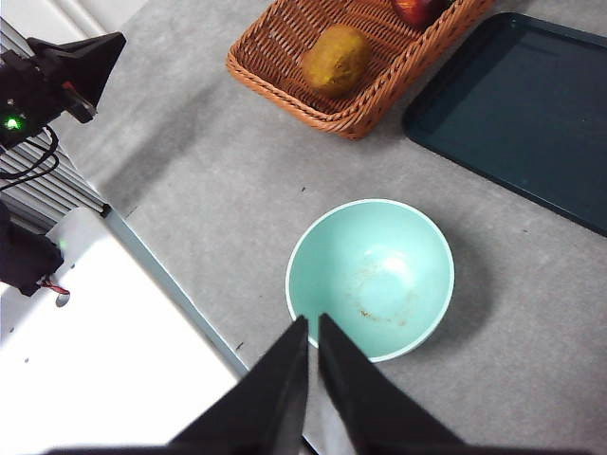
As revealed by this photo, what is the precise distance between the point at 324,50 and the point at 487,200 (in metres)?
0.203

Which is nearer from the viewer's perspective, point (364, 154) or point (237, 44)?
point (364, 154)

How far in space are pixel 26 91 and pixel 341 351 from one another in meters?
0.400

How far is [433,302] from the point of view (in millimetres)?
313

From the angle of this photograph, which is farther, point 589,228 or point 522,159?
point 522,159

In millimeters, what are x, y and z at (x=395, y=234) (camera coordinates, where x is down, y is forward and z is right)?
(7, 344, 68)

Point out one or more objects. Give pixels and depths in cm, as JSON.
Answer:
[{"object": "golden oval fruit", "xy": [337, 59], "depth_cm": 40.1}, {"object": "dark flat tray", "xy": [517, 105], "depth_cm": 37.2}, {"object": "white panel", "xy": [105, 352], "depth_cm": 41.4}, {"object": "bowl", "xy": [370, 277], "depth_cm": 35.3}]

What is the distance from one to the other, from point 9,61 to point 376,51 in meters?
0.339

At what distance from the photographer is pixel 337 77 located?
0.410 meters

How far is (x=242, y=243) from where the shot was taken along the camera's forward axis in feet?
1.365

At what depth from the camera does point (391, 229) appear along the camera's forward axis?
0.343m

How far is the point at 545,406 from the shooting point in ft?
0.902

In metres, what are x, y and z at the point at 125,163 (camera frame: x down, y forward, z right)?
(-0.078, 0.531, -0.229)

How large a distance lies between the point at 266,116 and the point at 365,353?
29.4 cm

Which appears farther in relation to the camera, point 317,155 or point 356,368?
point 317,155

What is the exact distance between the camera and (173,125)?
0.532 m

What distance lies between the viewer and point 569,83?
0.364 metres

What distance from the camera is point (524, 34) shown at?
15.81 inches
